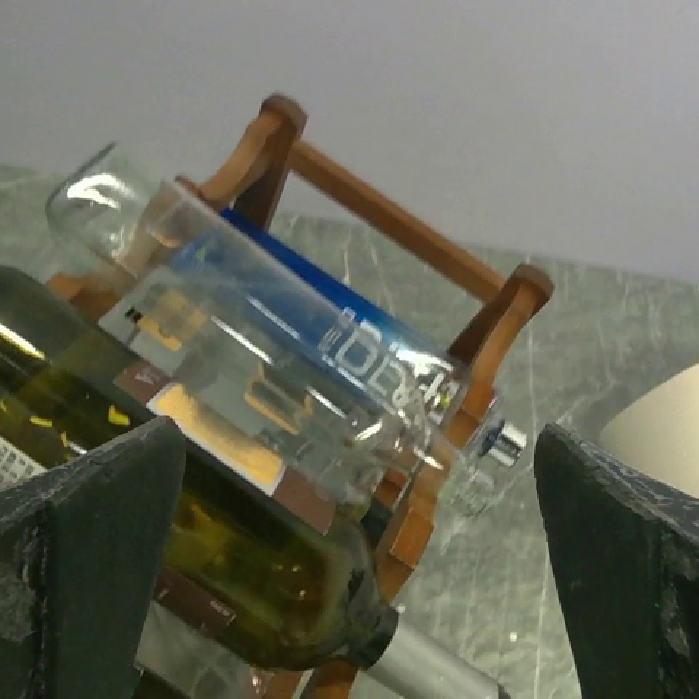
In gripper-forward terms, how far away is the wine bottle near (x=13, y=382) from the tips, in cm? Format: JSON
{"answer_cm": 4.9}
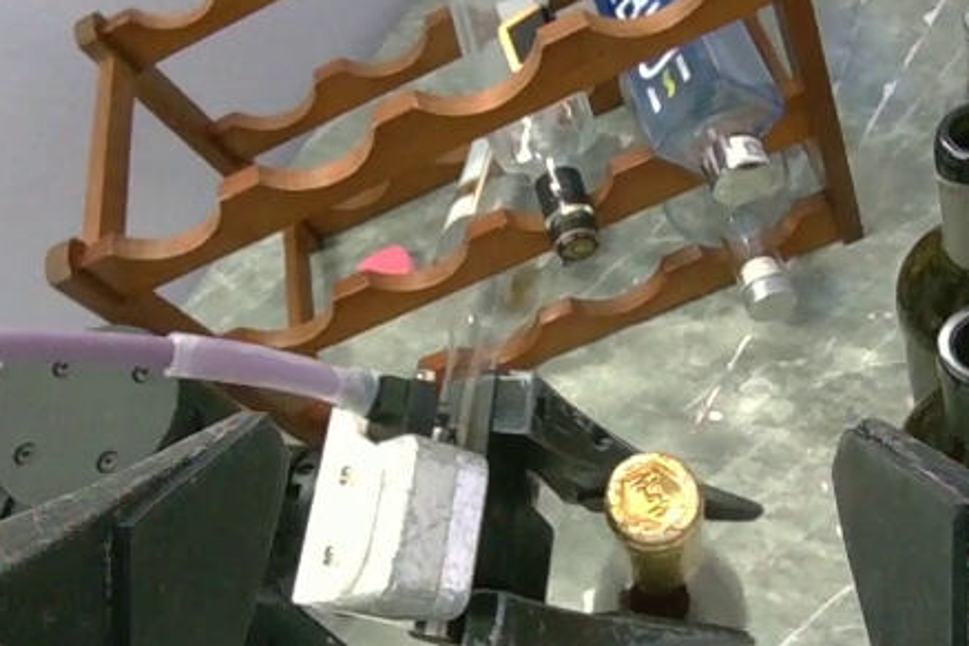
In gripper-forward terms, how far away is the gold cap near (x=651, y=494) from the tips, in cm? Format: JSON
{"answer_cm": 6.6}
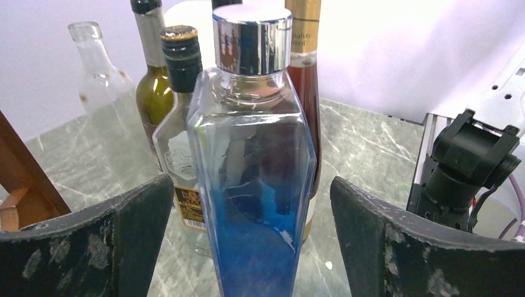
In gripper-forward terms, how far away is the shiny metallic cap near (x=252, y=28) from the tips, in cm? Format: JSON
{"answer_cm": 1.6}
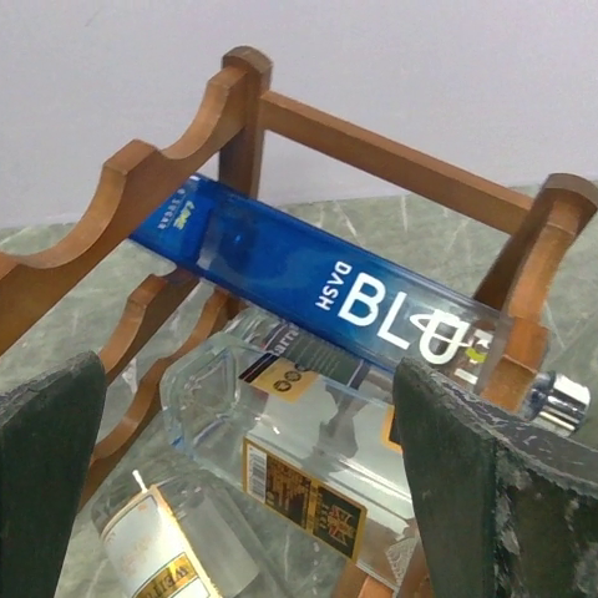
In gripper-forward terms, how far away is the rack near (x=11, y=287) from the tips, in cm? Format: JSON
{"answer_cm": 6.5}
